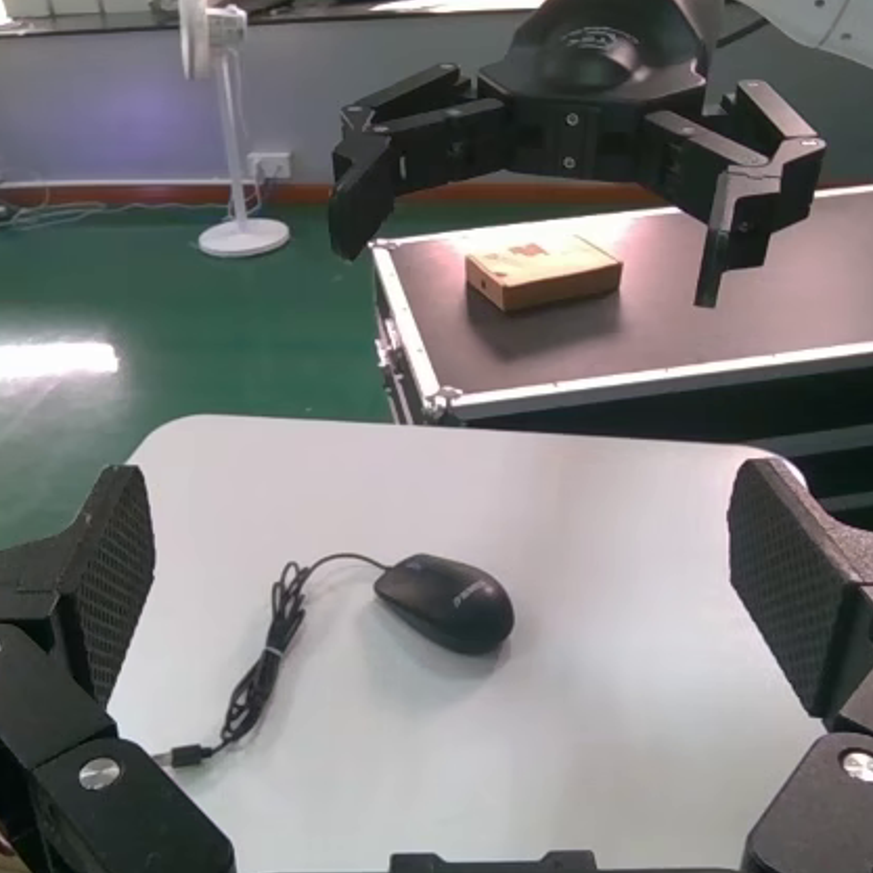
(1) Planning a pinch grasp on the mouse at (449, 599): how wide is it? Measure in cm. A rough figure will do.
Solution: I'd put it at 6 centimeters.
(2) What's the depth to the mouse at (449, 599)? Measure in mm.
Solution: Depth: 608 millimeters.
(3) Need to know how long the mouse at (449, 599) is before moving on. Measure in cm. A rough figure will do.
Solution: 9 centimeters or so.
